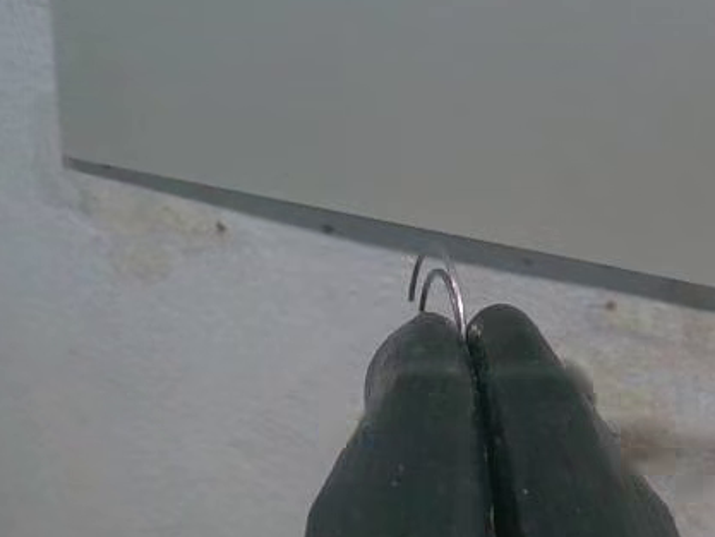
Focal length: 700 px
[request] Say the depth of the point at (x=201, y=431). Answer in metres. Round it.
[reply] 0.34 m
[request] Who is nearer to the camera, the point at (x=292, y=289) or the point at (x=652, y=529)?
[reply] the point at (x=652, y=529)
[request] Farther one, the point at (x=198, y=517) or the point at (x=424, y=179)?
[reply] the point at (x=198, y=517)
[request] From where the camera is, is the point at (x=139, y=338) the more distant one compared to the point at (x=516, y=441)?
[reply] yes
